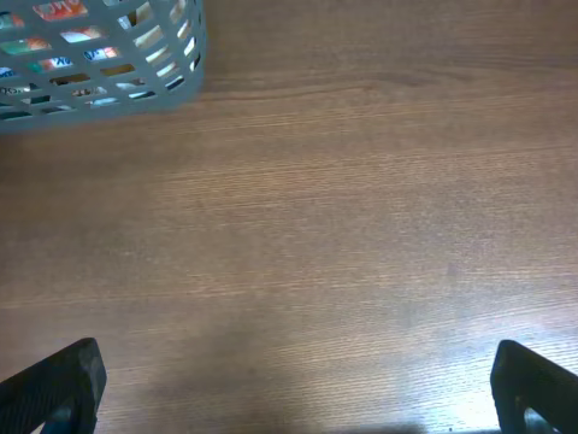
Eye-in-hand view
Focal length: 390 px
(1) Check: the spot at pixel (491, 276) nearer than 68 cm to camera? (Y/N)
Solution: Y
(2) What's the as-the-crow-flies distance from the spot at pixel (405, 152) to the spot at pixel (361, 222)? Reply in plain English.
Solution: approx 7.7 cm
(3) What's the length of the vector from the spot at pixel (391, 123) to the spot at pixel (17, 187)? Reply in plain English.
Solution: ~35.3 cm
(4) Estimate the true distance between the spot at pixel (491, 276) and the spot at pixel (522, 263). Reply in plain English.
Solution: That's roughly 3.0 cm.
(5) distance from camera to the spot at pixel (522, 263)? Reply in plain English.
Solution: Roughly 33.6 cm.
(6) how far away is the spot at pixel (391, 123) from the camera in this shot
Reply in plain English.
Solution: It's about 36.2 cm away.
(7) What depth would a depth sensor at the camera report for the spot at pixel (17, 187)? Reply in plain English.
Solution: I'd estimate 36.6 cm.
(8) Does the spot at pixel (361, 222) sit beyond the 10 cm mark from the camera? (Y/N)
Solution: Y
